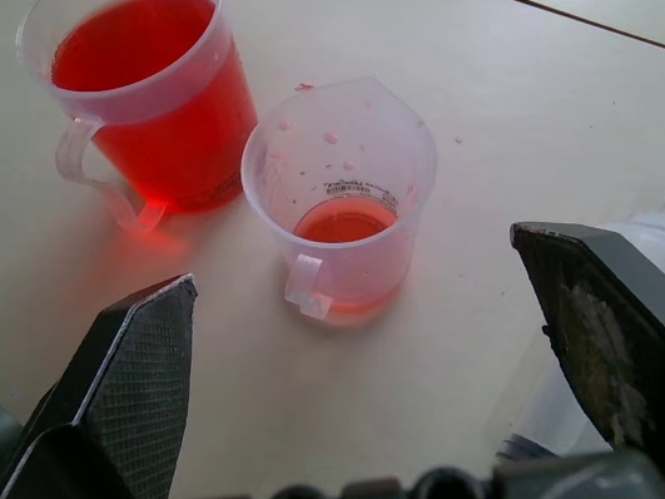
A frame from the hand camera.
The distance from the camera to the spot at (239, 62) is 9.3 inches.
Comparing how far the spot at (219, 5) and the spot at (497, 15) are from the camera, the farther is the spot at (497, 15).
The camera is separated from the spot at (331, 3) by 13.3 inches.
The spot at (436, 316) has a depth from the camera of 9.7 inches.
Out of the spot at (211, 146) and the spot at (406, 85), closest to the camera is the spot at (211, 146).
The 3D distance between the spot at (406, 85) and the spot at (497, 15) comes to 3.5 inches.
